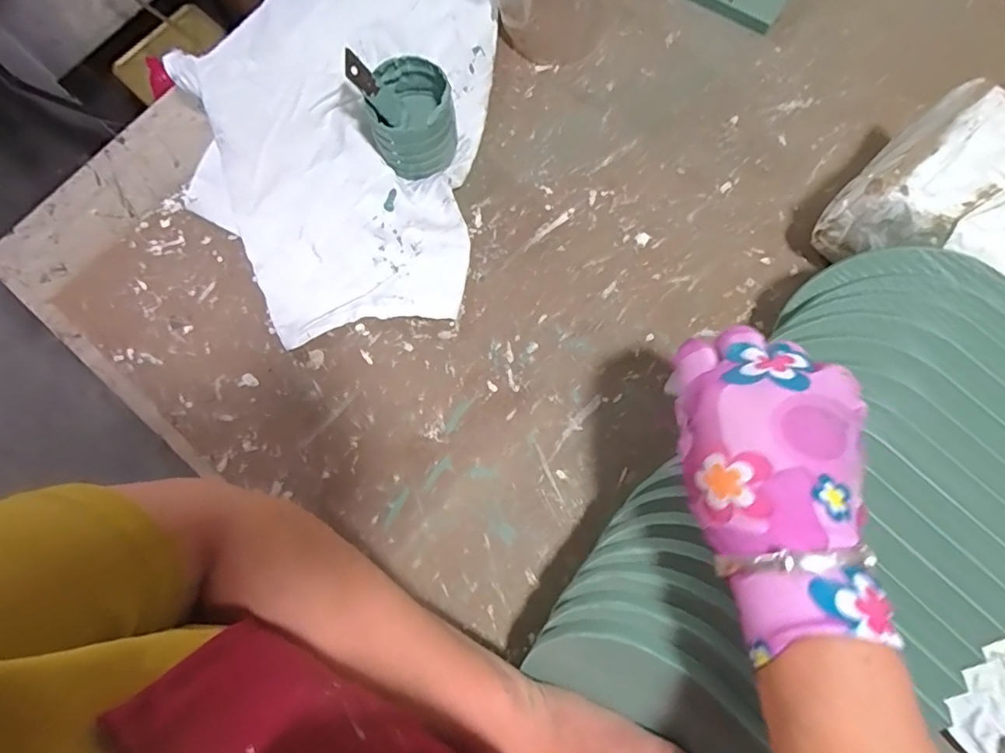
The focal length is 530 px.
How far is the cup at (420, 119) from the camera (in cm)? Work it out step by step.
Endpoints: (411, 55), (411, 180)
Physical size ≈ 9.5 cm
Size in the image = 180 - 55 = 125 px
Depth = focal length · physical size / size in the image = 530 · 9.5 / 125 = 40.3 cm
